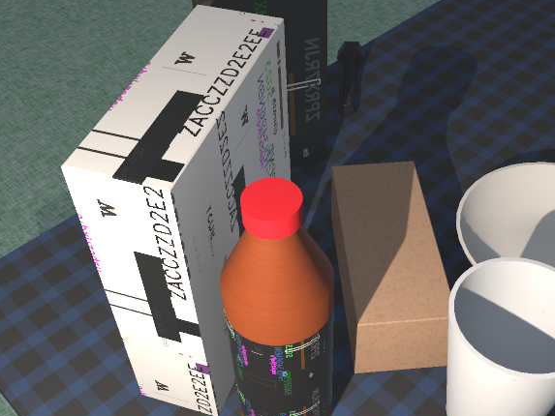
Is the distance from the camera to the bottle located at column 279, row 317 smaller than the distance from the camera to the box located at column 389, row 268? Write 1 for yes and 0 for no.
1

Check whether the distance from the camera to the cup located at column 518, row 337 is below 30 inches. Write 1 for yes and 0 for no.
1

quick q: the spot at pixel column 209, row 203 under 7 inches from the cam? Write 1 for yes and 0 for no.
0

